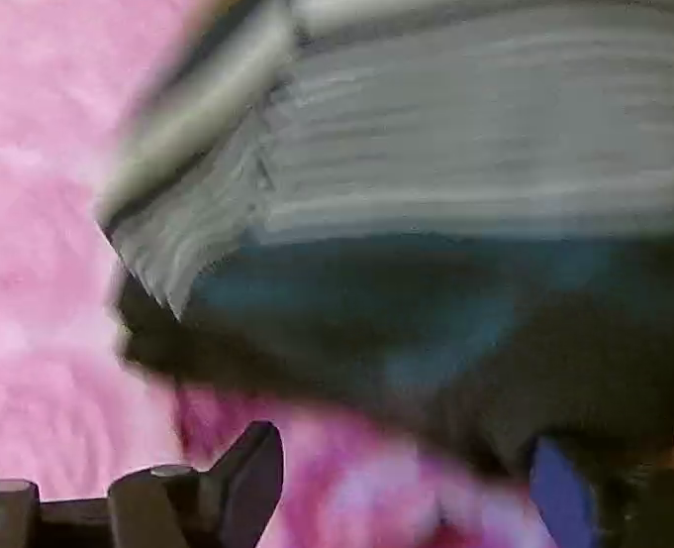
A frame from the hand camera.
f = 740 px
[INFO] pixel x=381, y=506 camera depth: 21 centimetres
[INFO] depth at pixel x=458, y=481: 20 centimetres
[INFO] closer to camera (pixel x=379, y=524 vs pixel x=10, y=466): pixel x=379, y=524
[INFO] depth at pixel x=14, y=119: 45 centimetres
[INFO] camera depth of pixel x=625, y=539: 8 centimetres
